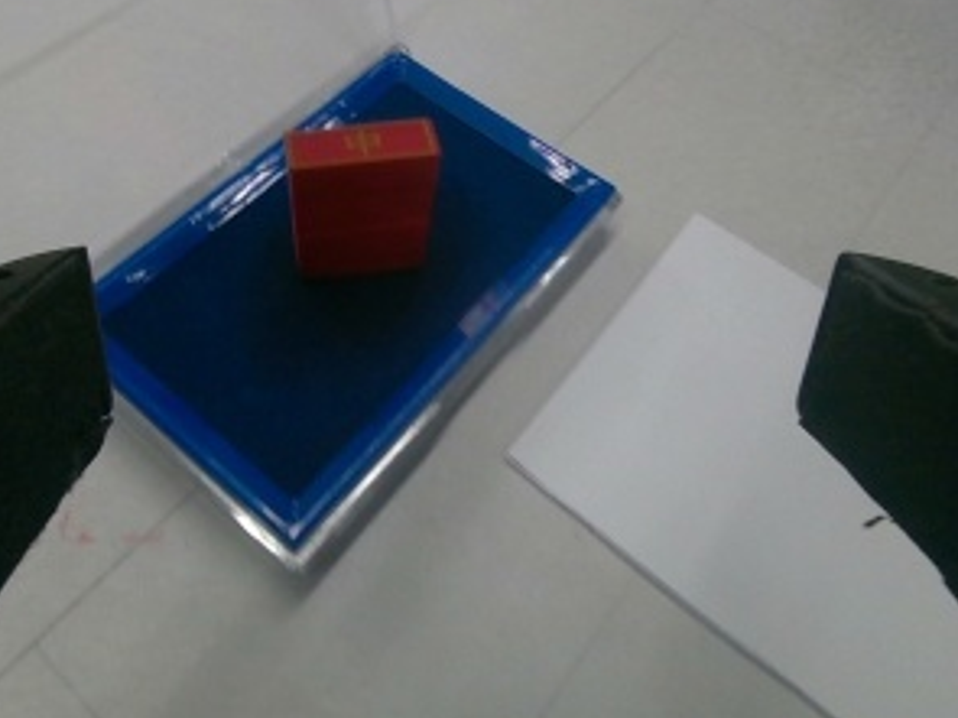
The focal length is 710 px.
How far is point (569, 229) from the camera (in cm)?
19.3
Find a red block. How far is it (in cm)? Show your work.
Position in the image: (362, 196)
Edge pixels: (289, 205), (435, 192)
Span in pixels = sqrt((435 - 289)^2 + (205 - 192)^2) = 147 px
True span: about 3.3 cm
Distance = focal length * true span / span in pixels = 710 * 3.3 / 147 = 15.9 cm
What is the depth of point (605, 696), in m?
0.15
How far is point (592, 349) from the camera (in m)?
0.19
